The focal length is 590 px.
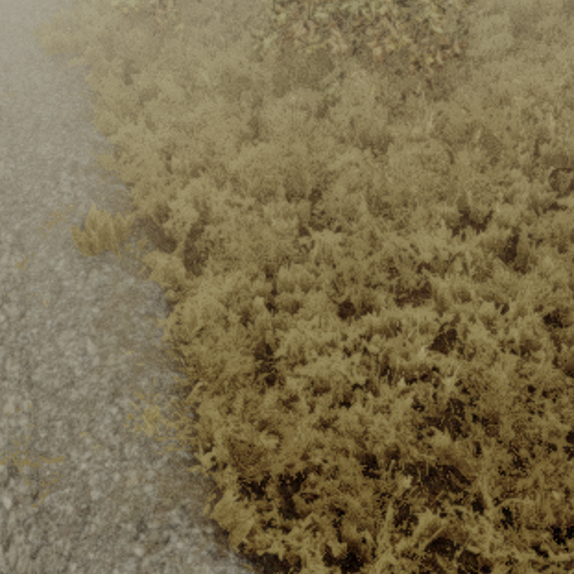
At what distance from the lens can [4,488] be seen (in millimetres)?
4179

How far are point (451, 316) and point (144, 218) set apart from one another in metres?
3.21

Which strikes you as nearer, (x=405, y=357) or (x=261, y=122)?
(x=405, y=357)

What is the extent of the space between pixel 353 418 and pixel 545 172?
10.7 ft

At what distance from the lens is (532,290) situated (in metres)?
4.90

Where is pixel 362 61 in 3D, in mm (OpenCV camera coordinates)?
(916, -2784, 7114)

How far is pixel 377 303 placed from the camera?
5367 mm

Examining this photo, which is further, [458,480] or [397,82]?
[397,82]

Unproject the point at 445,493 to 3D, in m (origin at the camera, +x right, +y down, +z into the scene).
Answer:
(1.03, 1.35, 4.57)

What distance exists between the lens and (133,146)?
6.39 m

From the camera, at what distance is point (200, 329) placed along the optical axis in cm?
544

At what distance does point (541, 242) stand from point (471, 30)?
3298 millimetres

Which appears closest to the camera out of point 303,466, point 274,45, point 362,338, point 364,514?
point 364,514

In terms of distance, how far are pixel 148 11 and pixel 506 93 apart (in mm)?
5594

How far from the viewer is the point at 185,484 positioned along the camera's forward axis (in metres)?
4.29

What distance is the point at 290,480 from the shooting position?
4654 millimetres

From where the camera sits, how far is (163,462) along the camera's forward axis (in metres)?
4.34

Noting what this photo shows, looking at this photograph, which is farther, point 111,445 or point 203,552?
point 111,445

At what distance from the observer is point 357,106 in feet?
21.2

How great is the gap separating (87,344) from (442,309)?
9.89 feet

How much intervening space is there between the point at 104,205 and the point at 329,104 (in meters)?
2.88

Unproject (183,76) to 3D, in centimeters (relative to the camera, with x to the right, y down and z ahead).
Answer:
(-146, -298, 788)

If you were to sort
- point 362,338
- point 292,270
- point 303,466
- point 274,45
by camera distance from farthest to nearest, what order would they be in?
point 274,45, point 292,270, point 362,338, point 303,466
